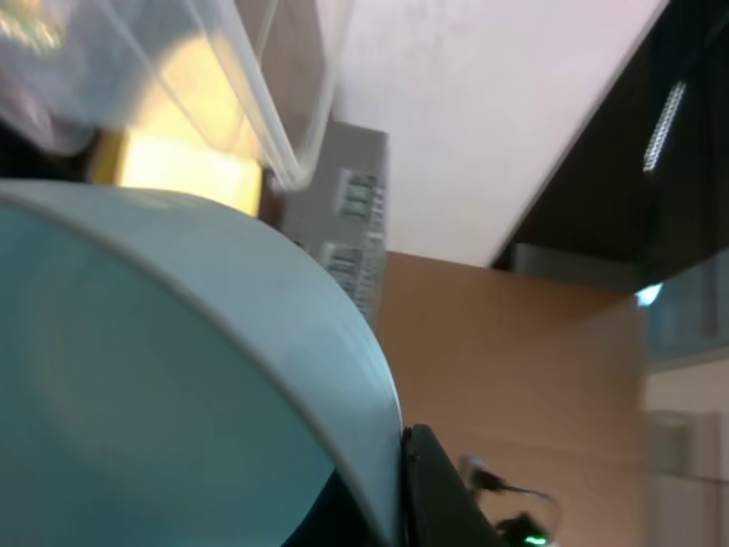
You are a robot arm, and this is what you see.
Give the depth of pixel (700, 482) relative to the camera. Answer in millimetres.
2280 mm.
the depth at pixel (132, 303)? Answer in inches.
4.7 in.
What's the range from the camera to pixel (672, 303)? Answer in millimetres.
2418 mm.
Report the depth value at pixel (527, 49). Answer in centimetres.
56.6 cm.
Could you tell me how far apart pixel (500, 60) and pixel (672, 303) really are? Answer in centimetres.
233.7 cm.
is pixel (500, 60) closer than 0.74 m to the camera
Yes.
